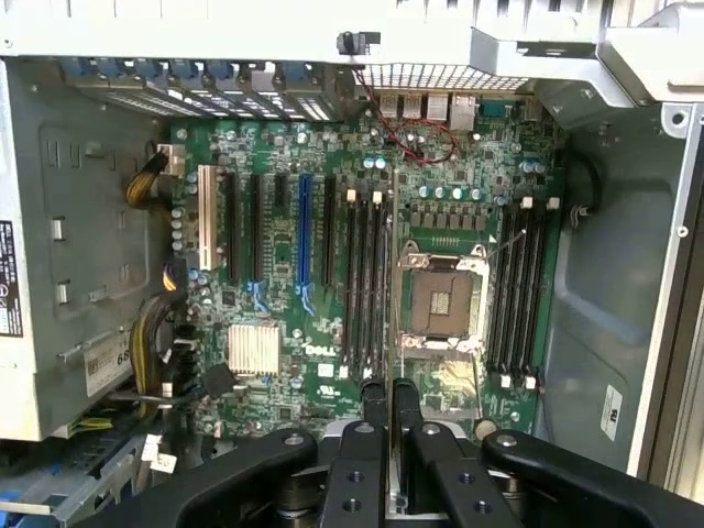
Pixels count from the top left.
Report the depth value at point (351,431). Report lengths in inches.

Roughly 4.3 in.

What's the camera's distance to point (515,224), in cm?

Depth: 34.6 cm.

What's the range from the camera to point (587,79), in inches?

Its depth is about 8.0 in.

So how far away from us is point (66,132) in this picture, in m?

That's 0.251 m.

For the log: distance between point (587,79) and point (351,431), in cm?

Roughly 19.7 cm in a straight line.

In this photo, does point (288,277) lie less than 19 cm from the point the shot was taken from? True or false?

false

